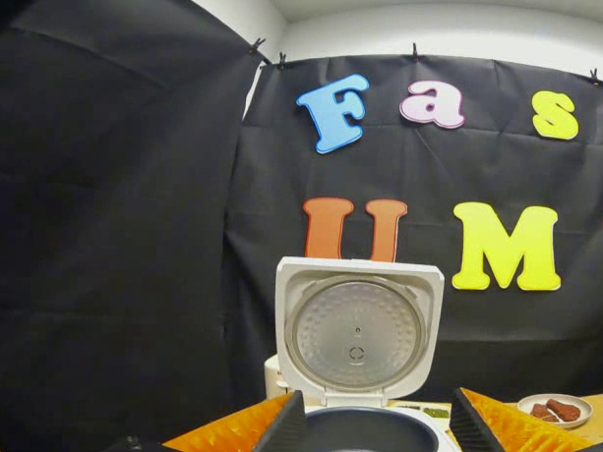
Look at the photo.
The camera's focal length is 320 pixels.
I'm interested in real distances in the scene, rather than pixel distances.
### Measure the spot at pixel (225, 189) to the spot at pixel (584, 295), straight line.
1.208 meters.

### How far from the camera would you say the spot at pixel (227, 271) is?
0.994 meters.

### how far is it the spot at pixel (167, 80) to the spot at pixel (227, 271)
0.726 meters.

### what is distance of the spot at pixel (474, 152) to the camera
0.879 meters.

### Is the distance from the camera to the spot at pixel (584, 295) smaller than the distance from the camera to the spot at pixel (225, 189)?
Yes.

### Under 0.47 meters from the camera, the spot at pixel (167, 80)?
No.

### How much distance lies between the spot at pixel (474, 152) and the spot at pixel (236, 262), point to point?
0.875 meters.

